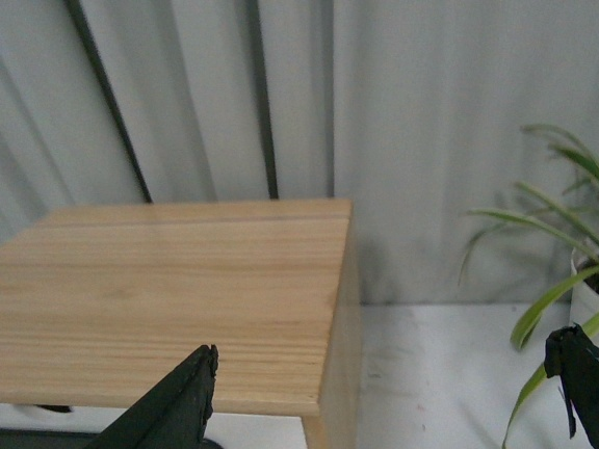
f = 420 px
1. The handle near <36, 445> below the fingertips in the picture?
Yes.
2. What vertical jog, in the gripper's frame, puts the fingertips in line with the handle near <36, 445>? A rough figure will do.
Go 17 cm down.
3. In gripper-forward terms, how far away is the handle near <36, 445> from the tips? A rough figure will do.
About 9 cm, forward only.
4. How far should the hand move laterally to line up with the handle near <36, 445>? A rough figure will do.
Around 20 cm to the left.
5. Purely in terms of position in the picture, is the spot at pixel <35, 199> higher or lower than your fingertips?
In the picture, the spot at pixel <35, 199> appears higher than the fingertips.
